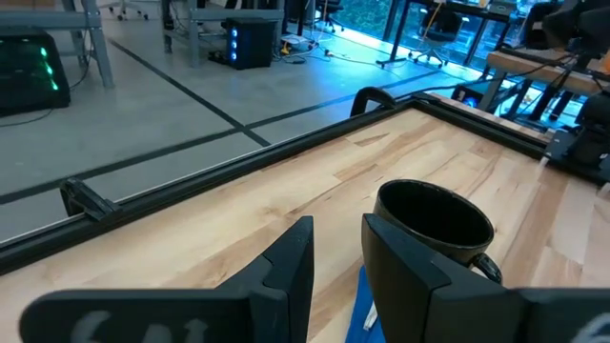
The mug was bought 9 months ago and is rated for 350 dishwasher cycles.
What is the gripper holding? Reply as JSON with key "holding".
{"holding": null}
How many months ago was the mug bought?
The mug was bought 9 months ago.
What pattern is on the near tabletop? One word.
Woodgrain
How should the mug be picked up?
By its handle or rim, kept upright
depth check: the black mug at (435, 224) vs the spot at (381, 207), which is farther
The black mug at (435, 224)
